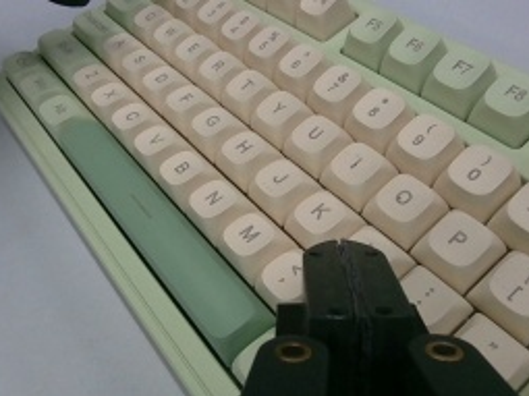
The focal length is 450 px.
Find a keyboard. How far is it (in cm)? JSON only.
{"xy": [241, 129], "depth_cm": 15.4}
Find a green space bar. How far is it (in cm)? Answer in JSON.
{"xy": [216, 299], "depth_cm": 12.1}
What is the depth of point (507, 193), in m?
0.119
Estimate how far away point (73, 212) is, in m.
0.156
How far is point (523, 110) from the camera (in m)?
0.126
